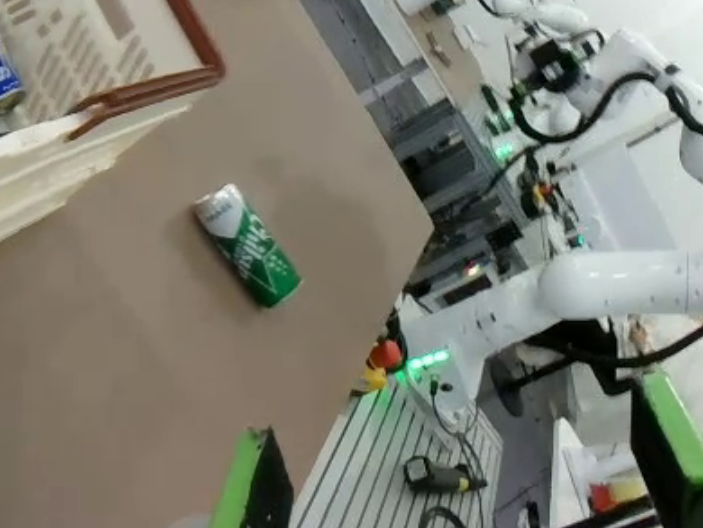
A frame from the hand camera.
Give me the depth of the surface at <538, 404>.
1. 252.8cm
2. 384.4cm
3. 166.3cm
2
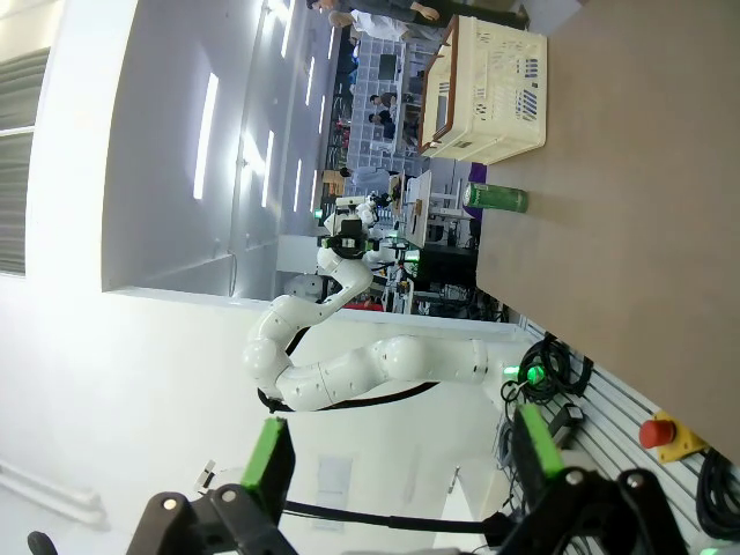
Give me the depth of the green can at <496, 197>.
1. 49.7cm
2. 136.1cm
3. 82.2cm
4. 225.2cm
3
